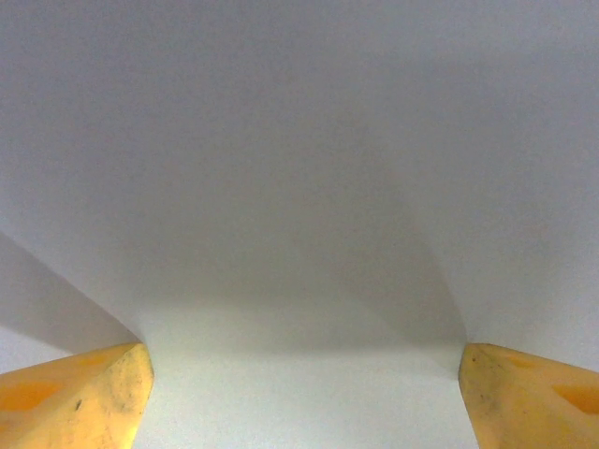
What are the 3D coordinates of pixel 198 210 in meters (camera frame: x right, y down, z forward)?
(-0.021, -0.003, 0.078)

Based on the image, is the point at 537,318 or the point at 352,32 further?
the point at 537,318

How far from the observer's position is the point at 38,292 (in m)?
0.086

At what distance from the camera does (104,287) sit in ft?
0.280

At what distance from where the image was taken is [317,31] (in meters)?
0.065

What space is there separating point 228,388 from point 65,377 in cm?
3.9

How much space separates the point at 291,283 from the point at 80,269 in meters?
0.048

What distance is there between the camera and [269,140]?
2.86 inches

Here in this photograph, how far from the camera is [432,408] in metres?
0.099

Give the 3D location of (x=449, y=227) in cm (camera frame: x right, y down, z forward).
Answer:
(3.3, 0.1, 7.9)

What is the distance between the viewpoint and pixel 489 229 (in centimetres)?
8.0

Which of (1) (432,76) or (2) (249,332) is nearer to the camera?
(1) (432,76)

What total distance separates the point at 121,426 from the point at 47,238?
4.5cm

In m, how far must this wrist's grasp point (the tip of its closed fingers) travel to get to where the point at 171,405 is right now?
0.041

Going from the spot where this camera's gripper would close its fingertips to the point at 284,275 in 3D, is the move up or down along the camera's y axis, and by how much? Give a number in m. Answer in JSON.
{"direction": "up", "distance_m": 0.018}

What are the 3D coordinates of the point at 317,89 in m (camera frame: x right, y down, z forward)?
(0.003, -0.025, 0.069)

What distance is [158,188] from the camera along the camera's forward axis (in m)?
0.076

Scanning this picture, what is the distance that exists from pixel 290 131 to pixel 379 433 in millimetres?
86

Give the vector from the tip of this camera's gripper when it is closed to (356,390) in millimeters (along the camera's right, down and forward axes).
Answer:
(14, 14, 1)

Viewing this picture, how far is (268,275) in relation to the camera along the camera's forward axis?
0.275 feet

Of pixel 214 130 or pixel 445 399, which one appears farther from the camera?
pixel 445 399

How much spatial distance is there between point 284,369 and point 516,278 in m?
0.060

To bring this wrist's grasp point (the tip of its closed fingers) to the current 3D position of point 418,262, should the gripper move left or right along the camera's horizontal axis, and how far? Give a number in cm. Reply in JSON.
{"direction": "right", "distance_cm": 2.6}

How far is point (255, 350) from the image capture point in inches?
3.62
